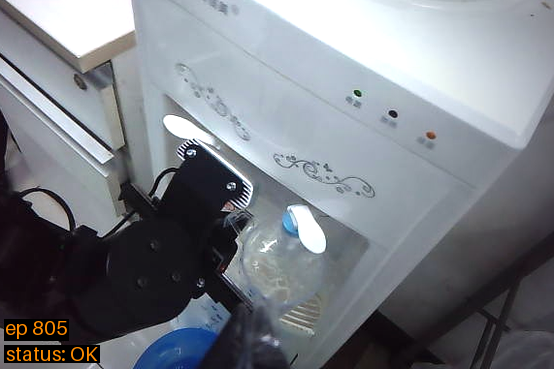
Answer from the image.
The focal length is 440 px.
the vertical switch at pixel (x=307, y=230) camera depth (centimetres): 35.3
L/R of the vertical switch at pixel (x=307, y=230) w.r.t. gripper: right
